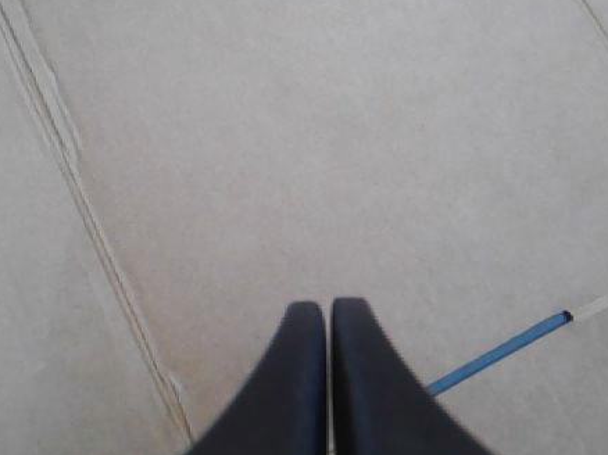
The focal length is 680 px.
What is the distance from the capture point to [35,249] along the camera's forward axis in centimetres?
23.1

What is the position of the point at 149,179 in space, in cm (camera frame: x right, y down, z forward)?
(-5.3, -1.6, 23.5)

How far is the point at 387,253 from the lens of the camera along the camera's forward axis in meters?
0.232

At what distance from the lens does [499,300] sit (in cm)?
23.0

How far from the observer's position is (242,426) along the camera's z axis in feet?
0.265

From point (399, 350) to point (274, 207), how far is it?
0.205 ft

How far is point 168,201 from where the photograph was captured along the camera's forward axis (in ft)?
0.767

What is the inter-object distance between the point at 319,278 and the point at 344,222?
2.1 centimetres

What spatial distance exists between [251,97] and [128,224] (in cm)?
6.1

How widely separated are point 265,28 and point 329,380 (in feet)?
0.554

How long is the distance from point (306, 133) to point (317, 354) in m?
0.149

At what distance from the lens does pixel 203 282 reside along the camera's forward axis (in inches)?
9.05

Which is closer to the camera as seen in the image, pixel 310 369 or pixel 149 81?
pixel 310 369

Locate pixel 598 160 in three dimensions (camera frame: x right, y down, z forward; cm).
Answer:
(10.3, -2.4, 23.8)

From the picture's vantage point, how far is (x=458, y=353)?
0.744ft

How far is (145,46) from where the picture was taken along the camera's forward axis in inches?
9.54

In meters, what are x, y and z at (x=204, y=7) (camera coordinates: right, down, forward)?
(-0.036, -0.080, 0.245)

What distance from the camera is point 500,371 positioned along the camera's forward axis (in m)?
0.226

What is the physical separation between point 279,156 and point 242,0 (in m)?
0.060

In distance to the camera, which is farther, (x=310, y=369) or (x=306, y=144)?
(x=306, y=144)
